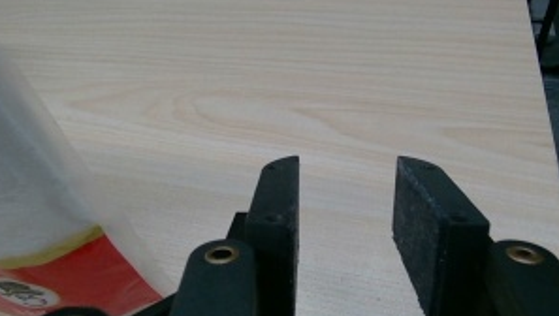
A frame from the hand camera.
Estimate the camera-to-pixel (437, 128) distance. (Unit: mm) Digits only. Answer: 225
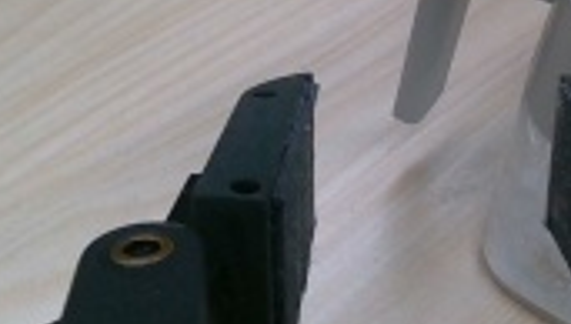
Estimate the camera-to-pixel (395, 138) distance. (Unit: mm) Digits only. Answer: 246
